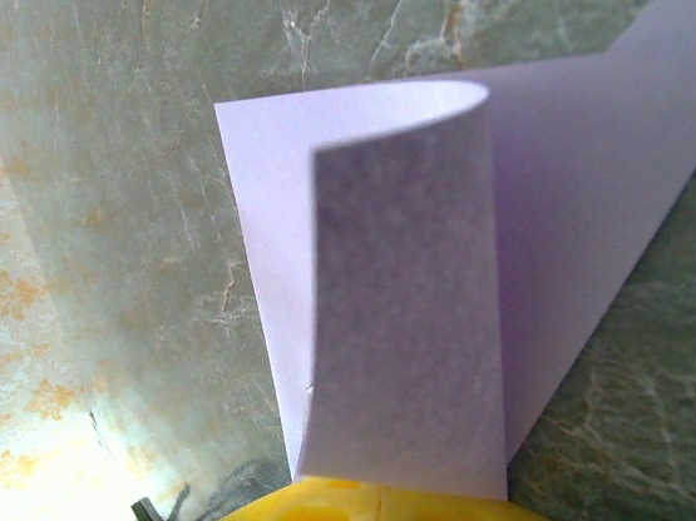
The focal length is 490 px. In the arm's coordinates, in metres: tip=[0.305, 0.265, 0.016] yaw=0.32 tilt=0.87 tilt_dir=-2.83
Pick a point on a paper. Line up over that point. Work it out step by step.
Paper: at (602, 137)
Spot straight below the gripper: (393, 477)
Error right in the picture ~ 0.029 m
Error up in the picture ~ 0.066 m
Picture right, in the arm's axes = (cos(yaw), sin(yaw)) = (cos(0.32), sin(0.32)) = (0.949, 0.315)
Picture up, in the arm's axes = (-sin(yaw), cos(yaw)) = (-0.315, 0.949)
Move = error right * picture right + error up * picture up = 0.029 * (0.949, 0.315) + 0.066 * (-0.315, 0.949) = (0.007, 0.072) m
New position = tip + move = (0.305, 0.265) + (0.007, 0.072) = (0.312, 0.337) m
Distance to move = sqrt(0.007**2 + 0.072**2) = 0.072 m
Lined up to begin with (within 0.02 m)? 0.072 >= 0.02, so no
